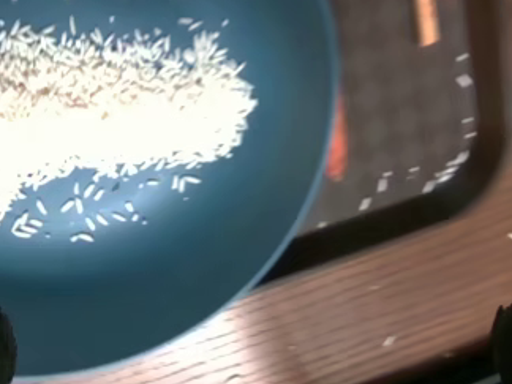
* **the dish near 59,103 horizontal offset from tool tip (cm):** left 7.6
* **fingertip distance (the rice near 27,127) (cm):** 14.6
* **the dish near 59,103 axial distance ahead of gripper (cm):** 12.2
